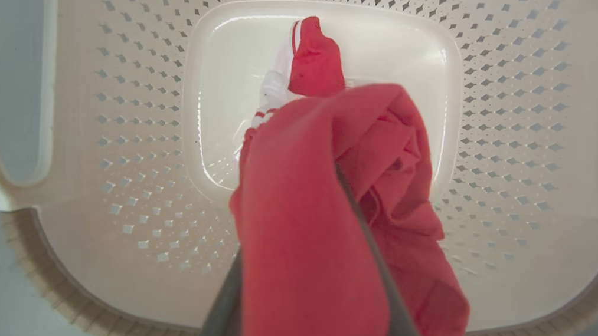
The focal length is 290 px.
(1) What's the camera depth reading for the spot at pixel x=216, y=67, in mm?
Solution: 268 millimeters
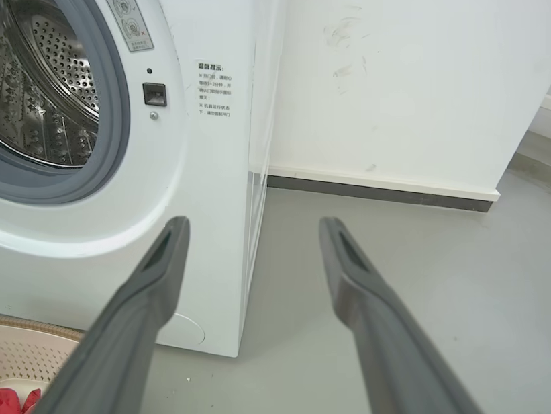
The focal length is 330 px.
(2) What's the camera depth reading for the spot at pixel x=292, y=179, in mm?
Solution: 1037 millimeters
